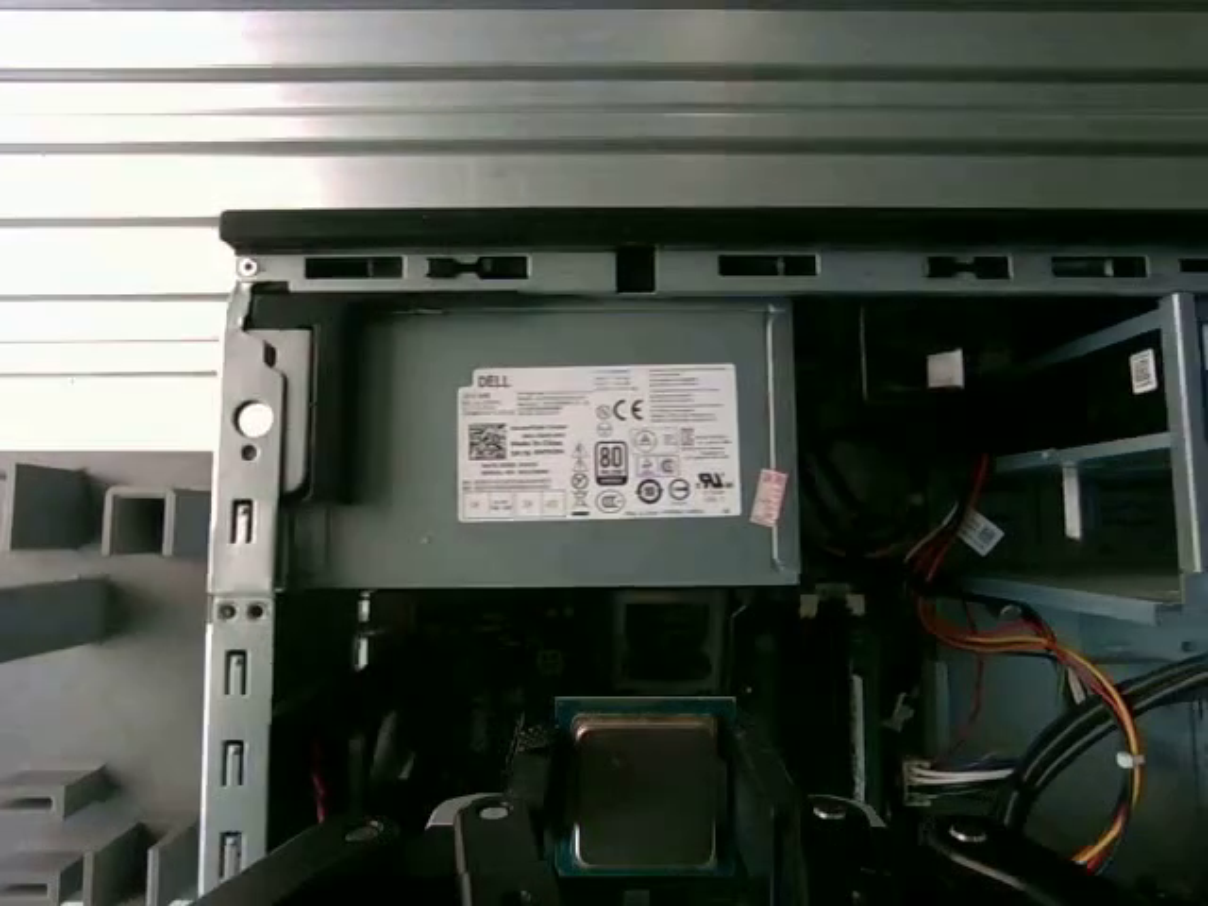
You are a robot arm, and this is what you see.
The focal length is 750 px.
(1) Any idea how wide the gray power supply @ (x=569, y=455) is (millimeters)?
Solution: 79 mm
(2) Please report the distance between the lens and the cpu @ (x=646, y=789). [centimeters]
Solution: 15 cm
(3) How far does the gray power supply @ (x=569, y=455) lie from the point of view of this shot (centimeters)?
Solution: 21 cm
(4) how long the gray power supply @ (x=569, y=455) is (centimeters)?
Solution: 12 cm
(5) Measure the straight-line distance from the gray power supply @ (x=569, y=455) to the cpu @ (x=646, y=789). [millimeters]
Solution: 91 mm
